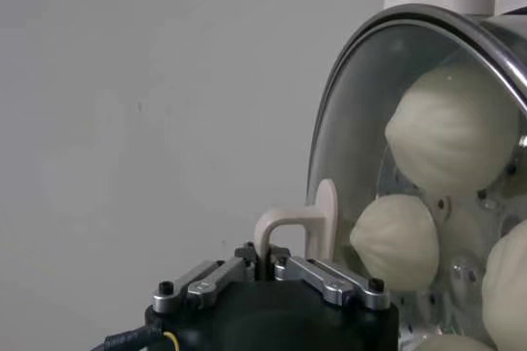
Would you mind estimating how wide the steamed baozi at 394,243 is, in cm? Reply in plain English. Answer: Around 6.0 cm, I'd say.
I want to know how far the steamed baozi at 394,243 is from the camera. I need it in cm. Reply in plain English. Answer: Somewhere near 23.2 cm.
